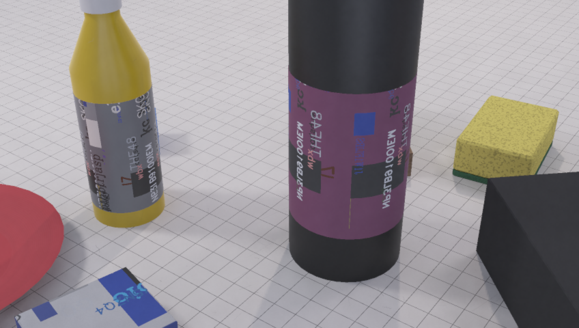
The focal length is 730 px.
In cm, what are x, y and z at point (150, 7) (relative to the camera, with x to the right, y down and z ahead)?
(-20.4, -23.0, 106.5)

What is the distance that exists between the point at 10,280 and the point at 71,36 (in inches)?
20.20

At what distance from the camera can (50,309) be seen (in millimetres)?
475

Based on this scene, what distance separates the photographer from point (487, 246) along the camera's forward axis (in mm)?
546

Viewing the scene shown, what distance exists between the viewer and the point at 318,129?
482 mm

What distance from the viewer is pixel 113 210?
0.592 meters

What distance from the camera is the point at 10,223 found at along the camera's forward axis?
59.2cm

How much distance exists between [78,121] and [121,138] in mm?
38

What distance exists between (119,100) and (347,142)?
0.180 metres

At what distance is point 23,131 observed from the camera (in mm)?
742

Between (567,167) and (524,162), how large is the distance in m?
0.079

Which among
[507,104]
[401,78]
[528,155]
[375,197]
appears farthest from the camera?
[507,104]

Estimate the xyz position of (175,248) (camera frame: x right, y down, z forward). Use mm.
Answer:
(-91, 67, 577)

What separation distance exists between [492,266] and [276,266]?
0.162 meters

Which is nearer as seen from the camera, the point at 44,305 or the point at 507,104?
the point at 44,305

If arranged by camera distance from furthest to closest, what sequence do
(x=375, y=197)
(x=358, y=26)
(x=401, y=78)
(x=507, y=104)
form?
(x=507, y=104), (x=375, y=197), (x=401, y=78), (x=358, y=26)

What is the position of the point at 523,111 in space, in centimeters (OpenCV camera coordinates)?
(22.3, -5.0, 69.3)

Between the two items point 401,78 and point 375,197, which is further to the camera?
point 375,197

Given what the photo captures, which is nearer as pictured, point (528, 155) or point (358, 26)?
point (358, 26)

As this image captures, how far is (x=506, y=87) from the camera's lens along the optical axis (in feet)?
2.716

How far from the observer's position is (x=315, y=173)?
50.1 centimetres

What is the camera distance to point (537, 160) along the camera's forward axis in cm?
64.9

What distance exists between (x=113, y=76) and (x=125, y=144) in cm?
5.7
